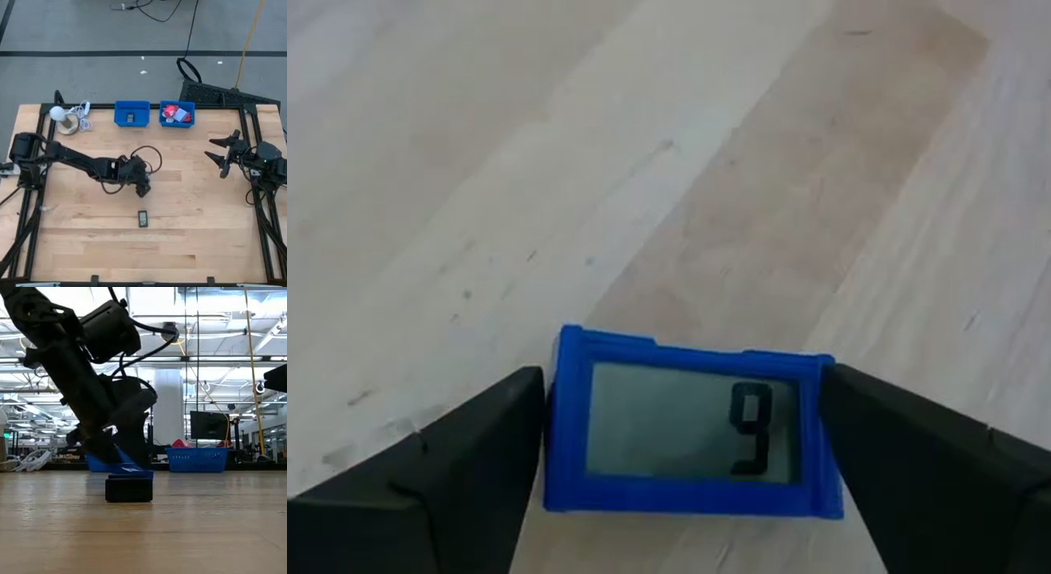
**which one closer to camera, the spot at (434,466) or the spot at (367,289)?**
The spot at (434,466)

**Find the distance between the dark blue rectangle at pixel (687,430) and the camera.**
4.2 inches

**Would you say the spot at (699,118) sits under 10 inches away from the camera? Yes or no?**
Yes

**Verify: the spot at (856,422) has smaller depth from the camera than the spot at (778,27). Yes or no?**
Yes

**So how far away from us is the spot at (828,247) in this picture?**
5.5 inches

